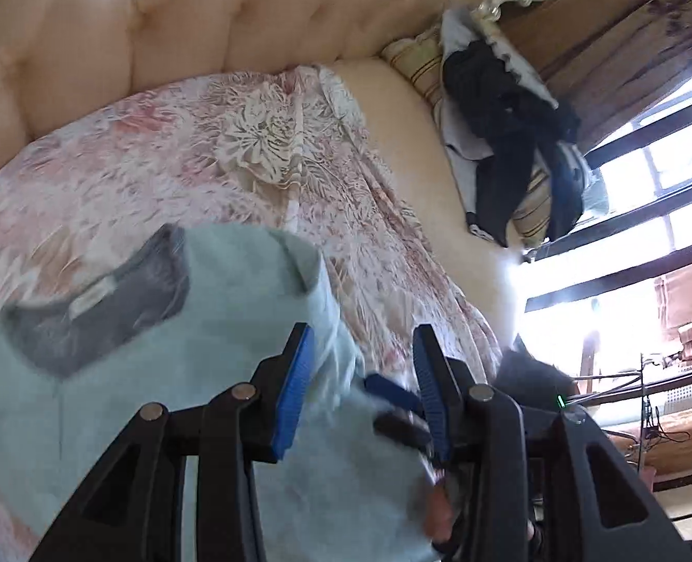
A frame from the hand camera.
I want to know how far the spot at (256, 88) is from the spot at (287, 278). I need it in inches. -> 11.3 inches
which of the spot at (260, 313) and the spot at (243, 423) does the camera see from farther away -> the spot at (260, 313)
Of the two, the spot at (287, 278) and the spot at (256, 88), which one is farther back? -> the spot at (256, 88)
What is the distance between the camera and the spot at (160, 315), in inches? -> 8.4 inches
I want the one farther from the camera, the spot at (465, 113) or the spot at (114, 280). -> the spot at (465, 113)
